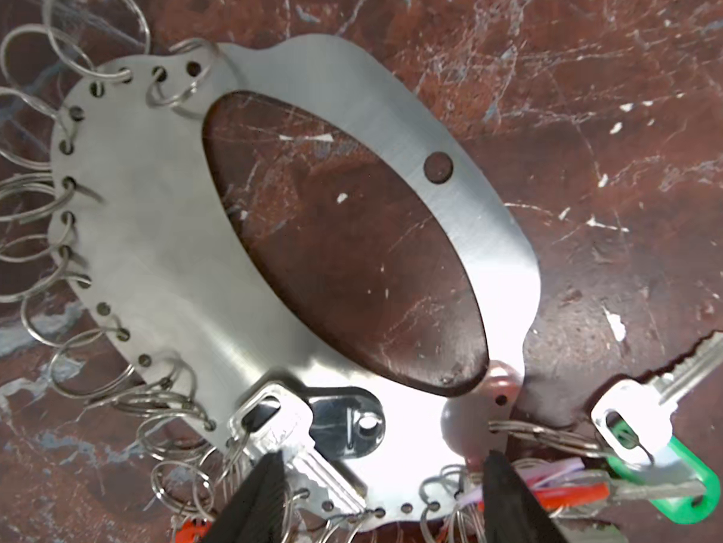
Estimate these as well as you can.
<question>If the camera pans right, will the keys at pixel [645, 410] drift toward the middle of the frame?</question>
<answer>Yes</answer>
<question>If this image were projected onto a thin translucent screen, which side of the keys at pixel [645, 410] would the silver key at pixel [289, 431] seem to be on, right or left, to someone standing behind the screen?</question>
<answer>Right</answer>
